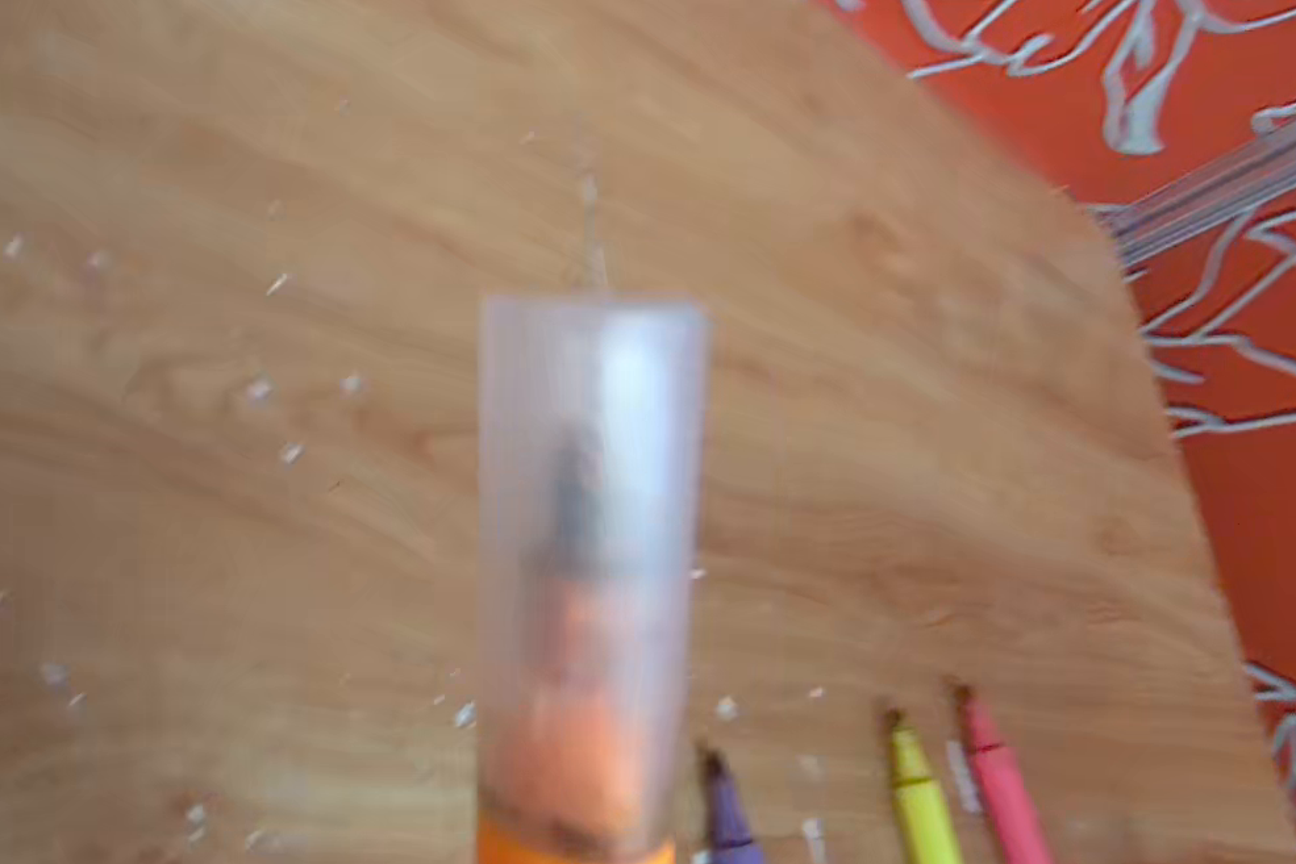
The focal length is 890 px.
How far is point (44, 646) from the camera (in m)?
0.188
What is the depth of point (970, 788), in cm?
36.6
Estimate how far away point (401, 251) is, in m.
0.280
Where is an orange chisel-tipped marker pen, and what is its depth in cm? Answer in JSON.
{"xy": [592, 366], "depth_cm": 5.5}
